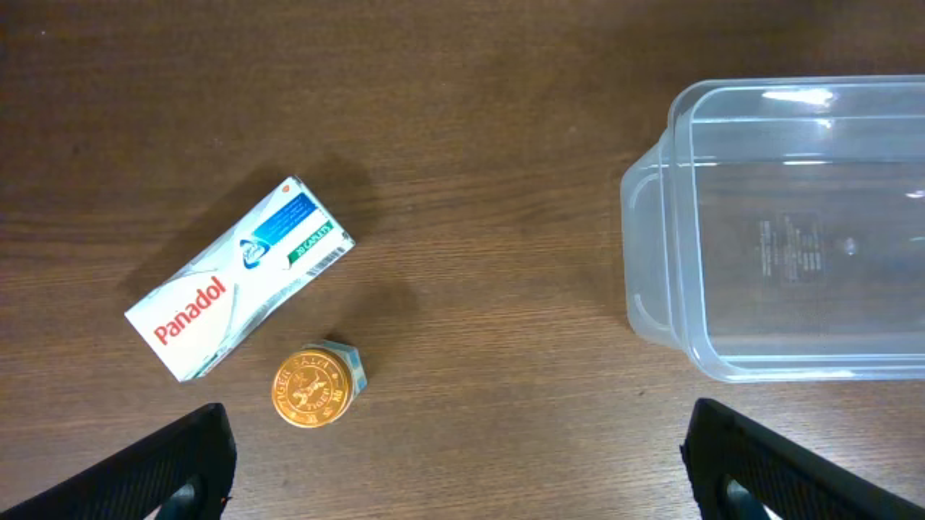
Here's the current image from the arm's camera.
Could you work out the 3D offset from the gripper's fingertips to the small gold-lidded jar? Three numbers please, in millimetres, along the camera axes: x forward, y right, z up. (139, -71, -27)
